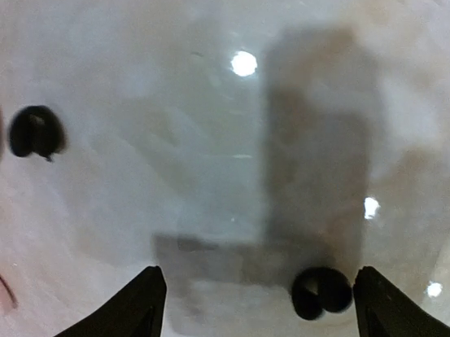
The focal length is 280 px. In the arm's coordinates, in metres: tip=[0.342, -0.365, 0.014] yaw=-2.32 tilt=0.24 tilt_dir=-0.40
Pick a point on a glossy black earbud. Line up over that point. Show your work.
Glossy black earbud: pixel (321, 292)
Going straight down, the gripper lands at: (261, 266)
Error right in the image ~ 0.024 m
Error up in the image ~ -0.009 m
Image right, in the arm's axes = (cos(yaw), sin(yaw)) = (cos(-2.32), sin(-2.32)) = (-0.681, -0.732)
Image up, in the arm's axes = (-sin(yaw), cos(yaw)) = (0.732, -0.681)
Move = error right * image right + error up * image up = 0.024 * (-0.681, -0.732) + (-0.009) * (0.732, -0.681) = (-0.023, -0.011) m
New position = tip + move = (0.342, -0.365) + (-0.023, -0.011) = (0.319, -0.376) m
Length of the move = sqrt((-0.023)**2 + (-0.011)**2) = 0.025 m
Lined up before the move (within 0.02 m)? 0.025 >= 0.02, so no
